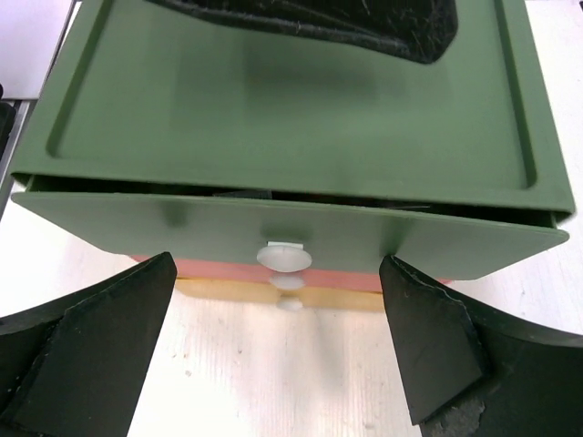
Say whether the knob near column 290, row 304 is located less than 500 millimeters from the camera that shot this. Write 1 for yes and 0 for no.
=> 1
How far is the point at column 52, row 261 from the point at column 502, row 216? No need to be exact. Use a full sentence.
=> The 3D distance between the point at column 52, row 261 and the point at column 502, row 216 comes to 366 millimeters.
is the point at column 65, row 270 further away than 200 millimeters from cam
Write 1 for yes and 0 for no.
=> 1
